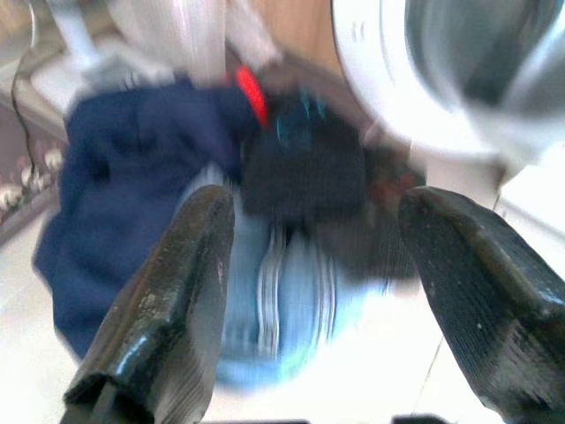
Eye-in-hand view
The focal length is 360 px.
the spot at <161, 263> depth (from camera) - 0.064 metres.
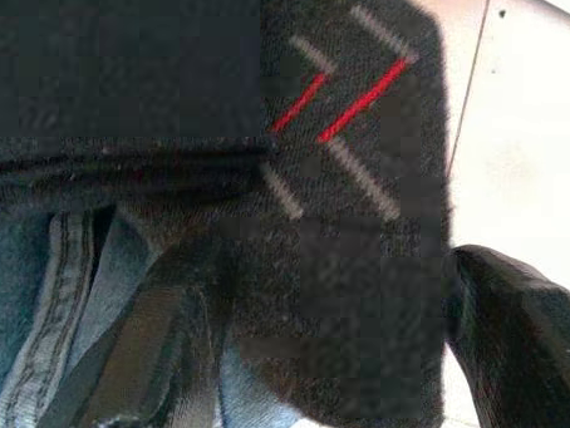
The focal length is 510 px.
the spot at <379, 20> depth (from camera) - 0.114 metres.
